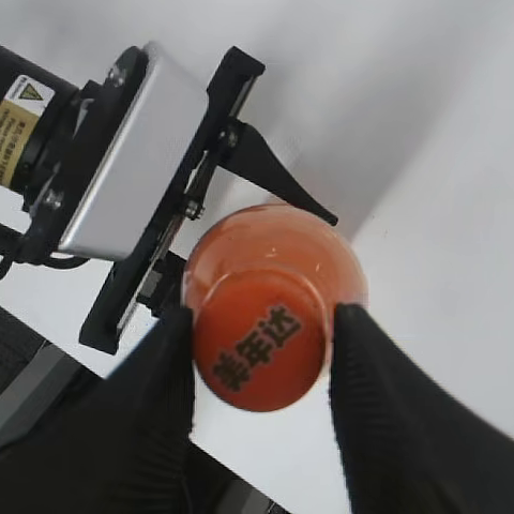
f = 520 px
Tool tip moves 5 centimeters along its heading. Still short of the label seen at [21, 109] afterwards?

Yes

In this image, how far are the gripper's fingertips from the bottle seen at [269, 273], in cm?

2.0

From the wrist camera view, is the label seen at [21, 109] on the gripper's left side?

Yes

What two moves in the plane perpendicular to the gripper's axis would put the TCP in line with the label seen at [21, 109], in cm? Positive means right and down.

-9.7, -3.1

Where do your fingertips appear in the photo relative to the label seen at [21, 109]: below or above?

Below

